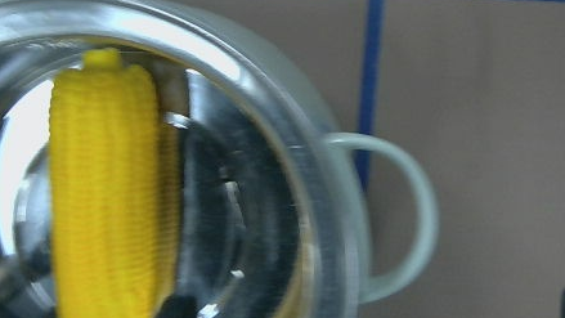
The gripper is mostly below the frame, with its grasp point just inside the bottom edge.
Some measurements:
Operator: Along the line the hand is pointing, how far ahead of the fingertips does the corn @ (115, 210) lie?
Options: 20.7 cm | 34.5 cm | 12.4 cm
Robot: 12.4 cm
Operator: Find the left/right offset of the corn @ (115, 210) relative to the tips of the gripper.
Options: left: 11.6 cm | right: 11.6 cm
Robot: left: 11.6 cm
